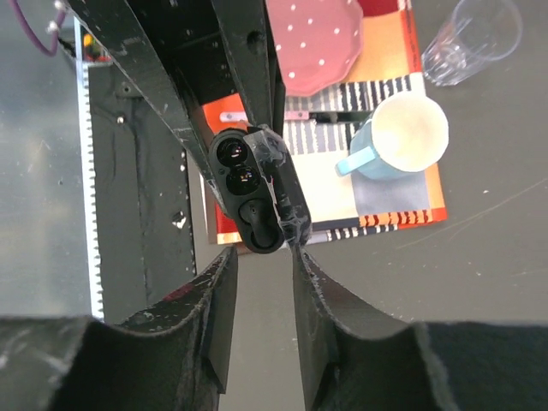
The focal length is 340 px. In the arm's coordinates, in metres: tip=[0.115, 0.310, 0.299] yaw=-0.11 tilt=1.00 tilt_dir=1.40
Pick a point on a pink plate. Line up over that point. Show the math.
Pink plate: pixel (318, 38)
Where the gripper would land: (261, 253)
Offset right in the image: about 0.093 m
Offset up in the image: about 0.282 m
Image right, in the arm's axes = (cos(yaw), sin(yaw)) = (cos(-0.11), sin(-0.11)) = (0.994, -0.110)
Image up, in the arm's axes = (-sin(yaw), cos(yaw)) = (0.110, 0.994)
Move = offset right * image right + offset up * image up = 0.093 * (0.994, -0.110) + 0.282 * (0.110, 0.994) = (0.123, 0.270) m
New position = tip + move = (0.115, 0.310) + (0.123, 0.270) = (0.238, 0.580) m
Distance to move = sqrt(0.123^2 + 0.270^2) = 0.297 m
Lined up before moving (within 0.02 m)? 0.297 >= 0.02, so no
